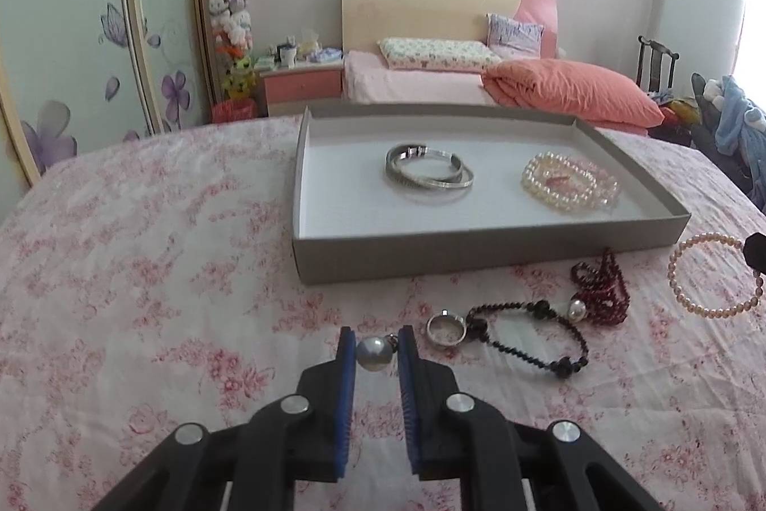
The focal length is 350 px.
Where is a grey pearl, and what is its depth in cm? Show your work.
Location: (373, 352)
Edges: (375, 335), (378, 370)
Size in the image = √((378 − 375)² + (370 − 335)²) = 35 px
Physical size ≈ 1.3 cm
Depth = focal length × physical size ÷ size in the image = 350 × 1.3 ÷ 35 = 13.0 cm
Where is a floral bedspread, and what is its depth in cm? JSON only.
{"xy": [123, 292], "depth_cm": 18.8}
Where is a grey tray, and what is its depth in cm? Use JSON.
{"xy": [491, 255], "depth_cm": 20.1}
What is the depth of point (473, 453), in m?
0.058
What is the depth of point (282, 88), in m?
1.736
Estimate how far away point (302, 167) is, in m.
0.255
